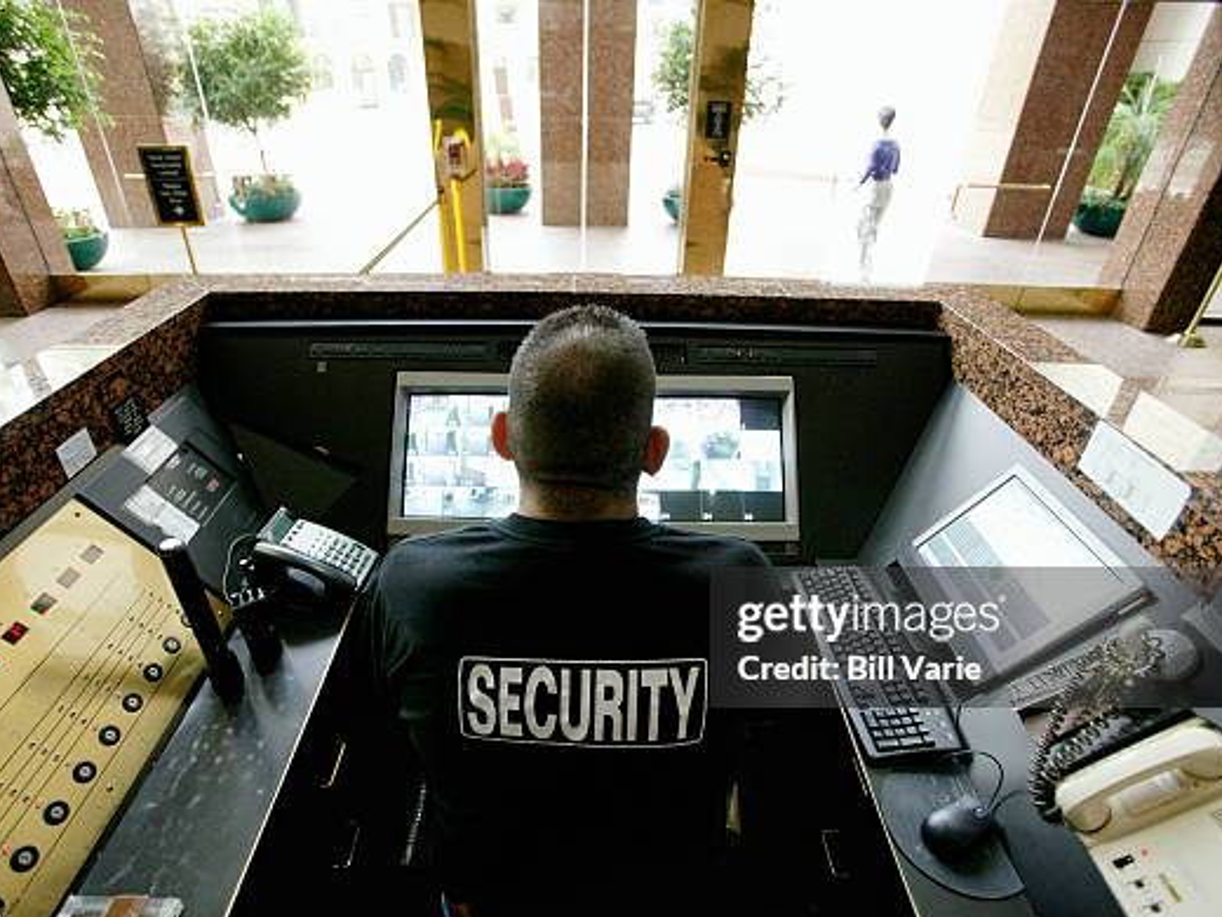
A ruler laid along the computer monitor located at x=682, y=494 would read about 0.79m.
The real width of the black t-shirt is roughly 0.49m.
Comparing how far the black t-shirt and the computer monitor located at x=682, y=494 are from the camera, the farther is the computer monitor.
